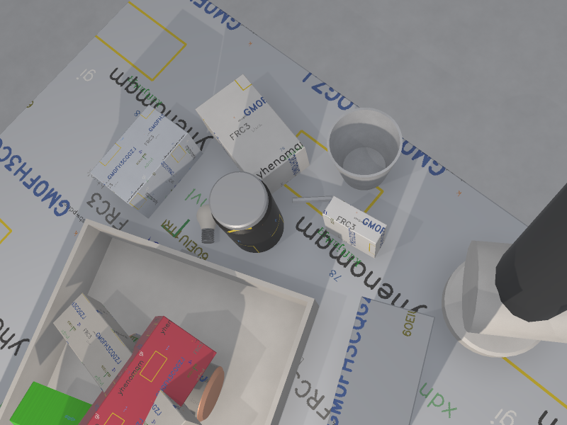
> What's the additional depth of the bulb at (206, 224) compared with the jar at (246, 212)?
The extra depth of the bulb at (206, 224) over the jar at (246, 212) is 0.113 m.
> What depth does the camera see the box at (354, 227) at?
The camera is separated from the box at (354, 227) by 0.657 m.
> How far from the camera would you say the point at (266, 405) is?
The point at (266, 405) sits 0.696 m from the camera.
> Depth-wise, which is further back, the point at (398, 35) or the point at (256, 242)?
Between the point at (398, 35) and the point at (256, 242), the object deeper in the scene is the point at (398, 35).
> Report the point-to-point distance between the box at (354, 227) and the bulb at (206, 224).
As the crow flies, the box at (354, 227) to the bulb at (206, 224) is 0.200 m.
> Relative to the camera, is the point at (405, 322) farther off than the point at (161, 373)?
Nope.
> distance camera the point at (154, 166)
From the viewpoint of this photo, the point at (154, 166) is 0.723 m away.
> What is the Euclidean distance between the point at (405, 322) and the jar at (246, 212)?
The actual distance between the point at (405, 322) and the jar at (246, 212) is close to 0.268 m.
